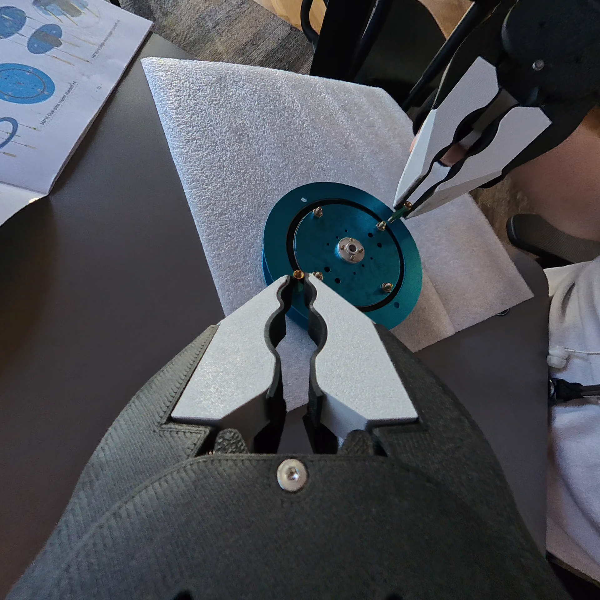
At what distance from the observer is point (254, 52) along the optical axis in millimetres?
1322

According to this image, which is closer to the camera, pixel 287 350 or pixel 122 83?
pixel 287 350

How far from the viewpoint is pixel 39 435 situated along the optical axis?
12.7 centimetres

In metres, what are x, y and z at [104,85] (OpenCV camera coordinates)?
(-0.156, -0.171, 0.201)

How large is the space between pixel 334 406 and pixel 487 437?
0.195 metres

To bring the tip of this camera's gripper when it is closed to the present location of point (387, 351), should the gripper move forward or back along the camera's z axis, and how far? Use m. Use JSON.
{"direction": "back", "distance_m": 0.069}

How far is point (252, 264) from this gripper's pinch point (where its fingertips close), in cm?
4.7

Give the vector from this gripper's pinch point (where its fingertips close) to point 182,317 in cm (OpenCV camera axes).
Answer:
(-7.5, 2.6, 0.8)

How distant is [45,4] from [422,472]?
1.301 ft

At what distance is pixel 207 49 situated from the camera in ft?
4.072

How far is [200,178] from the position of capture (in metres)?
0.195

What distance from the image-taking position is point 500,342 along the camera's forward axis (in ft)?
0.729

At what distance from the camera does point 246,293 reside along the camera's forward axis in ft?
0.576

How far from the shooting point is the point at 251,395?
2.76 inches

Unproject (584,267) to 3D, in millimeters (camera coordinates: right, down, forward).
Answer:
(294, -34, 260)

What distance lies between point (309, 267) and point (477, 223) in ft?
0.695

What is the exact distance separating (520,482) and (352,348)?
0.212 metres

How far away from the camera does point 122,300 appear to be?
0.510 feet

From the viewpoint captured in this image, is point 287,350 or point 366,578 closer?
point 366,578

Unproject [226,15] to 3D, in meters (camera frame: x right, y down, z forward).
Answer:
(-0.399, -1.533, 1.358)

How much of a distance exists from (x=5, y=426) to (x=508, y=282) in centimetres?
37.8

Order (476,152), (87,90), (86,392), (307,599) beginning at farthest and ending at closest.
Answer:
(87,90)
(476,152)
(86,392)
(307,599)

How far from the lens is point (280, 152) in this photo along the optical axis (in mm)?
223

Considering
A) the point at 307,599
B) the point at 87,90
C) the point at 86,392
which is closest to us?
the point at 307,599

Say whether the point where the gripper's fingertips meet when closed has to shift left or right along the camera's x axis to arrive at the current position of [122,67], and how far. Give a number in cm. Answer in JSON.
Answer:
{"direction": "left", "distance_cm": 14.9}

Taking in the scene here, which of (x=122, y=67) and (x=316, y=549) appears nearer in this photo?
(x=316, y=549)

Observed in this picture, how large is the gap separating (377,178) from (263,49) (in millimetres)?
1677
